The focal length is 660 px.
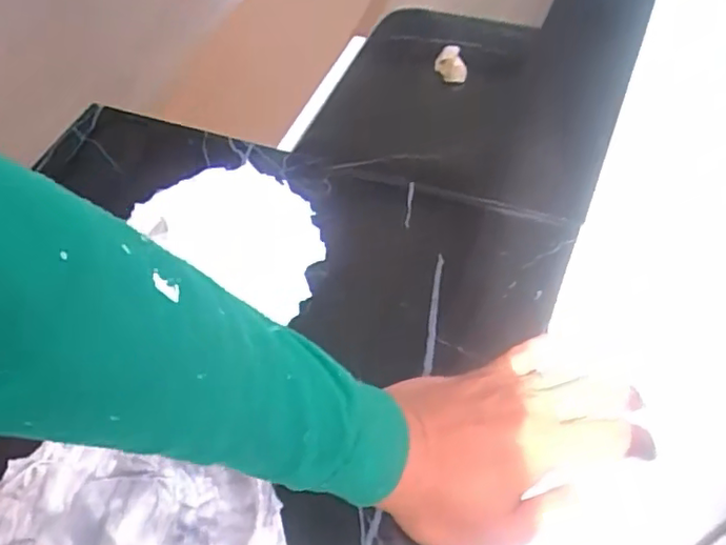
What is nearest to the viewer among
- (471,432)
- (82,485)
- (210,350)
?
(210,350)

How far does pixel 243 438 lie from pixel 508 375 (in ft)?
0.561

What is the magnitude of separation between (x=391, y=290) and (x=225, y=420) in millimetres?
203

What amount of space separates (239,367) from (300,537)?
219 millimetres

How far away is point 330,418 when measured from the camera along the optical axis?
31.5 centimetres

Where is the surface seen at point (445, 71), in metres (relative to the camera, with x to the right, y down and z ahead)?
(0.106, -0.260, 0.856)

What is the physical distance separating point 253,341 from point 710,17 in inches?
32.76

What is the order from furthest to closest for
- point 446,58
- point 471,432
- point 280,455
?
point 446,58 > point 471,432 > point 280,455

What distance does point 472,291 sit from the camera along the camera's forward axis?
0.453m

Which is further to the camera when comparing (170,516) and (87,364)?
(170,516)

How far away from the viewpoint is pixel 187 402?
265 millimetres

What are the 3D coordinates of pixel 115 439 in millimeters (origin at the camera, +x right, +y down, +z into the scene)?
(-101, 68, 271)

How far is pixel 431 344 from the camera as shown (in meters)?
0.434

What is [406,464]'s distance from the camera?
342 mm

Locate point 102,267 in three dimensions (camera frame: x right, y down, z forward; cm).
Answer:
(-9.3, -0.2, 23.7)

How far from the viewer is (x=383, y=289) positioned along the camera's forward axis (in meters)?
0.462

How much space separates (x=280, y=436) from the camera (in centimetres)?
29.7

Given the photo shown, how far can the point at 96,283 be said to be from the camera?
9.24 inches

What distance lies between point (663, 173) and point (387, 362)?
39.0 cm

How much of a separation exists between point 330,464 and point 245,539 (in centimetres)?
9.2

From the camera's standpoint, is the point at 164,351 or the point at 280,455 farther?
the point at 280,455

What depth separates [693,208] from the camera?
67.1 cm

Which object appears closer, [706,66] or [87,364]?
[87,364]
